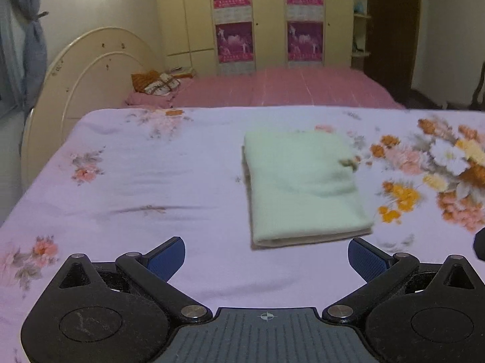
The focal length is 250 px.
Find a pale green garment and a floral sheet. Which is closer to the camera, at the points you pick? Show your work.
Pale green garment: at (305, 198), depth: about 39.3 cm
Floral sheet: at (134, 179), depth: about 46.3 cm
Compare the depths: 39.3 < 46.3
Closer: pale green garment
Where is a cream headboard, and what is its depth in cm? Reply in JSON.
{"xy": [88, 77], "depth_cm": 111.0}
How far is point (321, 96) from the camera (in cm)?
149.8
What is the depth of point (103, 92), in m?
1.290
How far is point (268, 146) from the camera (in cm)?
49.6
